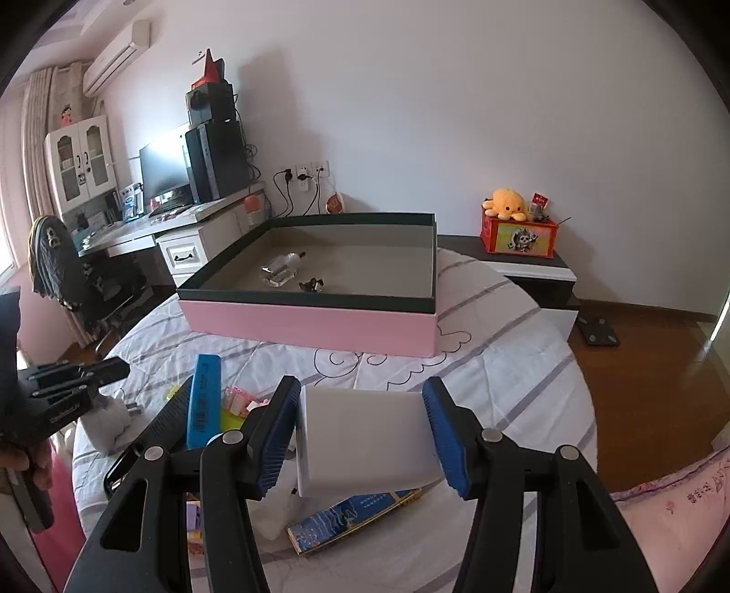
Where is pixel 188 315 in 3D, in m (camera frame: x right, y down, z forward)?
(-0.201, 0.003, 0.287)

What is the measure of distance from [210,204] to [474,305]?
3.811 ft

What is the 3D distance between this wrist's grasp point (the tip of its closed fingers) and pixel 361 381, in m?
0.095

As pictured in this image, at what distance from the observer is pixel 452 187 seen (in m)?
1.154

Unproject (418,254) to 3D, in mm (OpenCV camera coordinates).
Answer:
(86, -85, 400)

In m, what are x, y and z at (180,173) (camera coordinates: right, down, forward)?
(-0.988, -0.773, 1.187)

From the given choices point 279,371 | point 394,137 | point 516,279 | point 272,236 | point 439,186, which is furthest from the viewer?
point 439,186

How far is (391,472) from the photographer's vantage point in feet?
0.273

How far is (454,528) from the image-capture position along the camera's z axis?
0.384ft

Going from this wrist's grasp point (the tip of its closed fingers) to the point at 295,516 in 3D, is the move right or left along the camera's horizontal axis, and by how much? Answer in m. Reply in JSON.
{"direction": "left", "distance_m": 0.039}

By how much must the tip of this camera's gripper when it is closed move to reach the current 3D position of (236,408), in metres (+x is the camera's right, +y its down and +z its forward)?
(-0.093, 0.035, 0.058)

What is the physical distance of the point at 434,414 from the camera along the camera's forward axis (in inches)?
3.76

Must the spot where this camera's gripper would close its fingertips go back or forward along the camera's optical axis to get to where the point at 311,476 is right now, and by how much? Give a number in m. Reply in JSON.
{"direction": "back", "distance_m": 0.052}

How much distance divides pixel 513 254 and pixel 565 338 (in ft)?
1.520

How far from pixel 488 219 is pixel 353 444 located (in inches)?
47.09

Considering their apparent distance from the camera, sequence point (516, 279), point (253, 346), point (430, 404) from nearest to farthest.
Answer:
1. point (430, 404)
2. point (253, 346)
3. point (516, 279)

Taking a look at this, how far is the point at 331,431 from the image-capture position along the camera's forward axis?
8.4cm

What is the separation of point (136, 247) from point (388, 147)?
1296mm

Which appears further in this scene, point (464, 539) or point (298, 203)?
point (298, 203)

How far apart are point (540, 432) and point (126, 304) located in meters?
2.115

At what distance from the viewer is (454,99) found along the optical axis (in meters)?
0.910

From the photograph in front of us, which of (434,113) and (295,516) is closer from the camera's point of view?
(295,516)

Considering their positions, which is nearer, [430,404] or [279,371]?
[430,404]

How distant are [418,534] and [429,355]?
0.483ft

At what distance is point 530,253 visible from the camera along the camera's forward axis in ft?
3.390

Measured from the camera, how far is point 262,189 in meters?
1.313

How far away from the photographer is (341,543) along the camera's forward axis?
4.61 inches
